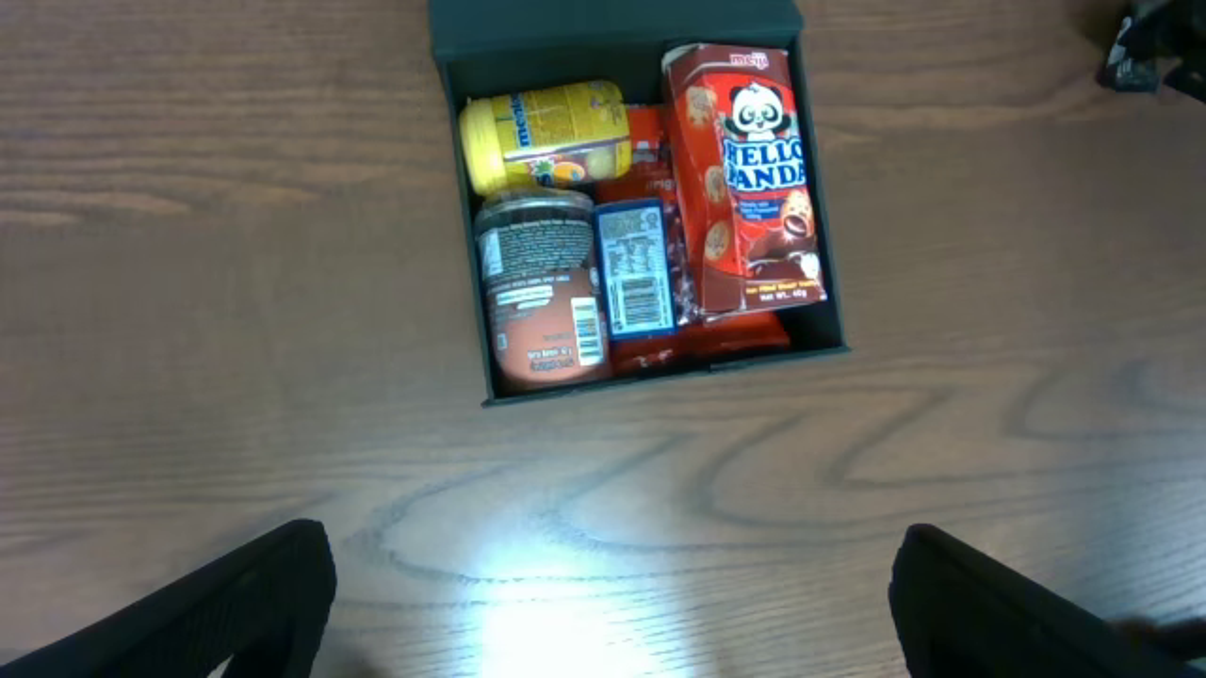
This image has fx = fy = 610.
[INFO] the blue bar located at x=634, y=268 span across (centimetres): 4
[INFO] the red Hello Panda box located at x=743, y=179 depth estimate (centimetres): 32
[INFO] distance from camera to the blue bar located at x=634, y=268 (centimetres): 34
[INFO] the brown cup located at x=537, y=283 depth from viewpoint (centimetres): 32
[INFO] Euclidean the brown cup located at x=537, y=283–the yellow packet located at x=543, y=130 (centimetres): 8
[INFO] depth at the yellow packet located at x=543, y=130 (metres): 0.33
